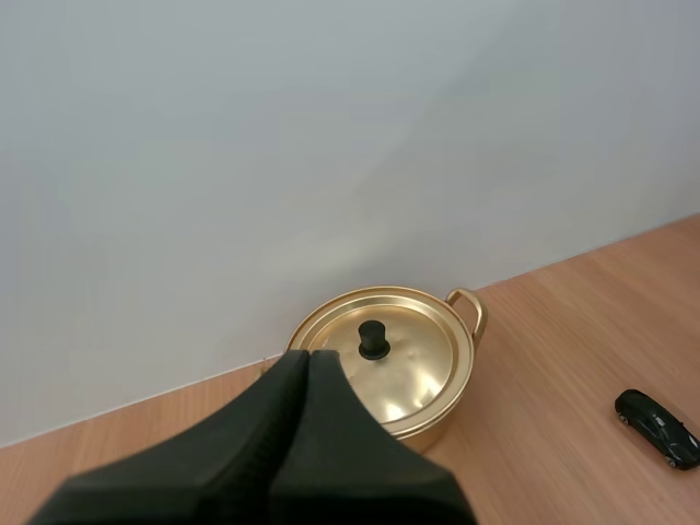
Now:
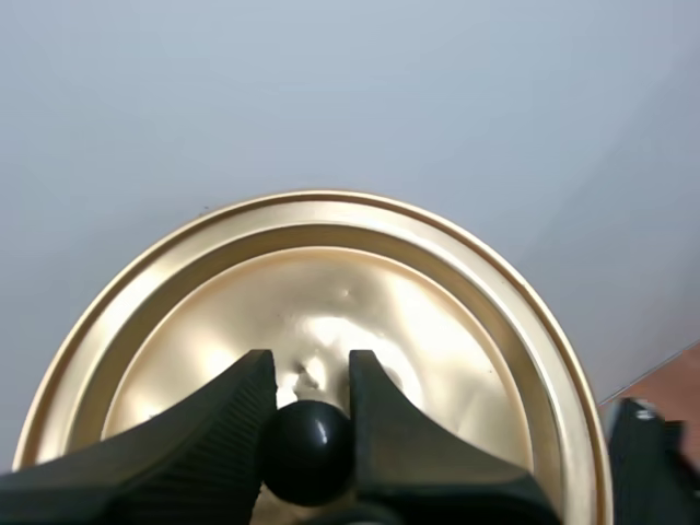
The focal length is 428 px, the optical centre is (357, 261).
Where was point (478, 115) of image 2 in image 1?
out of view
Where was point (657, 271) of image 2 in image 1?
[670, 124]
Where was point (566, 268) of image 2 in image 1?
[556, 79]
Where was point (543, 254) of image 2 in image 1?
[530, 51]
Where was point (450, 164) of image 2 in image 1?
out of view
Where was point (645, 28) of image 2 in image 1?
out of view
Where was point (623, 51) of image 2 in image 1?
out of view
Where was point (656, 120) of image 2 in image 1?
out of view
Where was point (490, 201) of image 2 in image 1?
out of view
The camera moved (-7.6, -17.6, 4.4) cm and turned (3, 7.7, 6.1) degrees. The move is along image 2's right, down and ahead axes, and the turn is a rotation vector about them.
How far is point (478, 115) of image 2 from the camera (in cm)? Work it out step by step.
Same point in image 1: out of view, so can't triangulate
Estimated depth ≈ 26.4 cm
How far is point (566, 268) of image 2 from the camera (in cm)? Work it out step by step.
Same point in image 1: (556, 79)
Lens distortion: small
Without the rotation = (556, 79) rotated by (-3, -7.7, -6.1) degrees = (469, 97)
Shift in y = 97 - 268 = -171 px
Pixels from centre = 97 - 261 = -164 px
Depth = (focal length × move down - pixels from centre × move ahead) / shift = (428 × (-17.6) - (-164) × 4.4) / (-171) = (-7532.8 - (-721.6)) / (-171) = -6811.2 / (-171) = 39.8 cm
